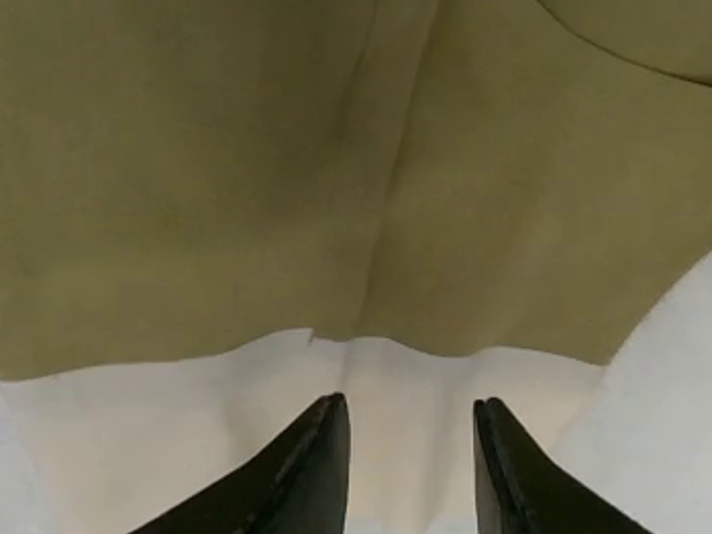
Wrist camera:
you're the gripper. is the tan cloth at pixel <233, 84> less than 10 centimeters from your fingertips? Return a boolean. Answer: true
